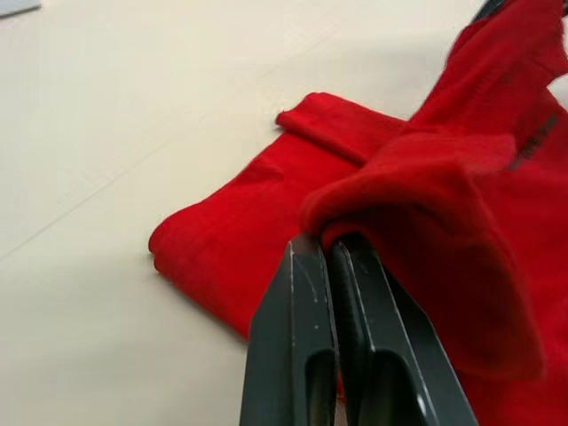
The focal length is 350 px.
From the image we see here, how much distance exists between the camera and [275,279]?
0.071 meters

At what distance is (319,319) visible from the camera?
0.060 m

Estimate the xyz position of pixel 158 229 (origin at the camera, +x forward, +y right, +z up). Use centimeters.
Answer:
(16.8, -6.1, -0.8)

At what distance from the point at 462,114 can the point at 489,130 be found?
1.4cm

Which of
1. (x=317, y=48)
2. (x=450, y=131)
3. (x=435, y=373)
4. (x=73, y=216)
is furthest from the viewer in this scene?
(x=317, y=48)

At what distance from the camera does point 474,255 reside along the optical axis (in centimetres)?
7.5

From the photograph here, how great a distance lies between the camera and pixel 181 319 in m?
0.153

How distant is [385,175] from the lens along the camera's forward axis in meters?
0.074

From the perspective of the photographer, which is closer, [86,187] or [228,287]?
[228,287]

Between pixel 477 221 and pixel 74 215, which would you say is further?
pixel 74 215

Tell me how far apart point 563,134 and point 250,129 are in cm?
18.1

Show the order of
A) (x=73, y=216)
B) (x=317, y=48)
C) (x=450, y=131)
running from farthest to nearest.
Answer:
(x=317, y=48) > (x=73, y=216) > (x=450, y=131)

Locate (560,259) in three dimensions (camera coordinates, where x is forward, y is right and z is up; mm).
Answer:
(154, 124, -21)

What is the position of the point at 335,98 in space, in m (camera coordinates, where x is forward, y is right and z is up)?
(0.239, 0.036, 0.078)

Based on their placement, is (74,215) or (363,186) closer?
(363,186)

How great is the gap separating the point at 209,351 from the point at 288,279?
0.299 feet

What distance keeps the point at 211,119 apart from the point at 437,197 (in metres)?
0.209

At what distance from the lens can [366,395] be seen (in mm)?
61

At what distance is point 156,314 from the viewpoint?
0.155m

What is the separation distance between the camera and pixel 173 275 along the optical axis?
0.514 feet

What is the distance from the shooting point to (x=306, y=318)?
6.0 centimetres

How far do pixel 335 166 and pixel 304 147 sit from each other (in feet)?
0.074

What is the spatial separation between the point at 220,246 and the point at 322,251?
8.7 centimetres
